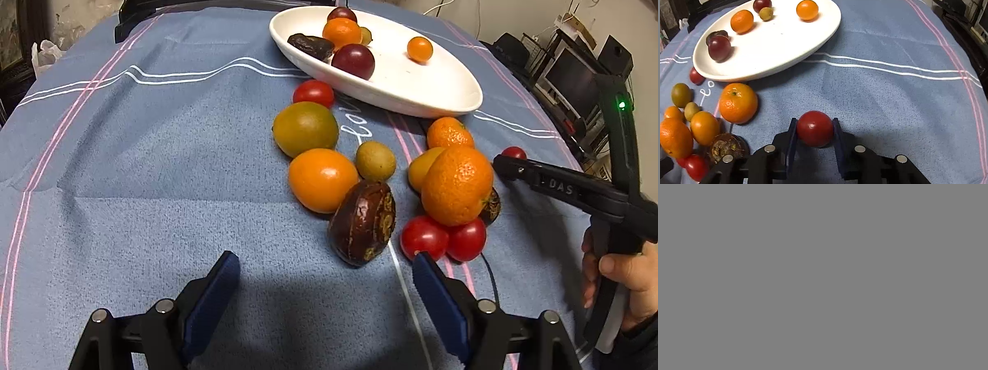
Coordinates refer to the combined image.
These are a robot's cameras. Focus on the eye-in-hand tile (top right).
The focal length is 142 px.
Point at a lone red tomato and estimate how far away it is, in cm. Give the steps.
Position in the image: (814, 128)
Opposite edges: (796, 129), (834, 129)
Apparent size = 834 − 796 = 38 px
Physical size ≈ 2.9 cm
Distance from the camera = focal length × physical size ÷ apparent size = 142 × 2.9 ÷ 38 = 10.8 cm
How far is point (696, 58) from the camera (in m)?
0.159
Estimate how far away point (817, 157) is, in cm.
11.1
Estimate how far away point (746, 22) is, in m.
0.211
